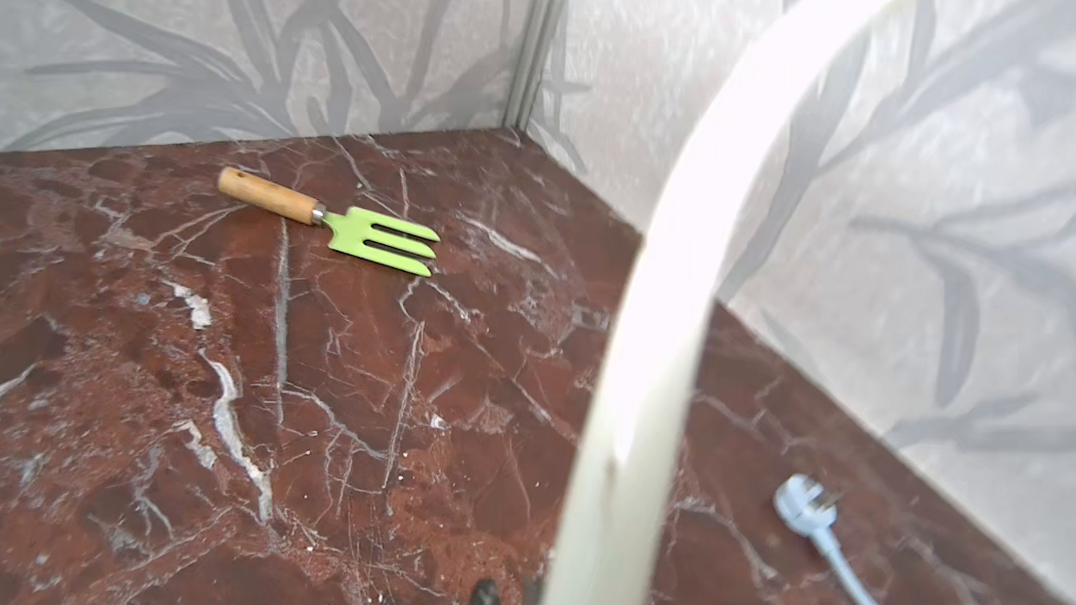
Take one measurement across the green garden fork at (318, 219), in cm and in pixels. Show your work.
Physical size ≈ 18.8 cm
Opposite edges: (220, 189), (435, 255)
Apparent size = √((435 − 220)² + (255 − 189)²) = 225 px
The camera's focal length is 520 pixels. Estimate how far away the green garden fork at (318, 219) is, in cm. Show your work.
Depth = focal length × physical size ÷ apparent size = 520 × 18.8 ÷ 225 = 43.4 cm
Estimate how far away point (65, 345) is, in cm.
32.0
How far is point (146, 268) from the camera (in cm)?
37.9
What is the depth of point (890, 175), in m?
0.458
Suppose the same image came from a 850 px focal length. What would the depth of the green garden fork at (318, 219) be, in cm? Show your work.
Depth = focal length × physical size ÷ apparent size = 850 × 18.8 ÷ 225 = 71.0 cm
